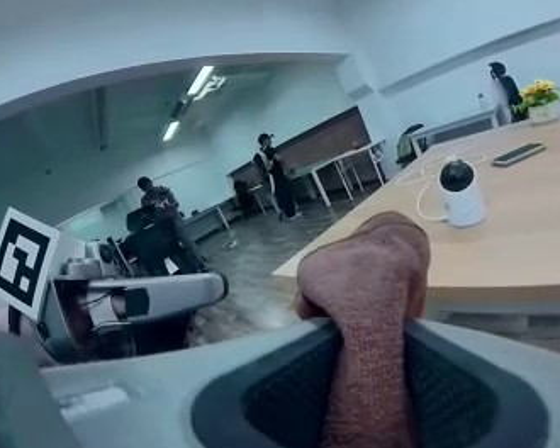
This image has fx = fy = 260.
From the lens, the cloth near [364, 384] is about 0.3ft away.
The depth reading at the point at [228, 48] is 7.3ft.
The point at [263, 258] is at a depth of 11.2ft.
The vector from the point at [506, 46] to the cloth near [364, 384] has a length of 11.6ft.
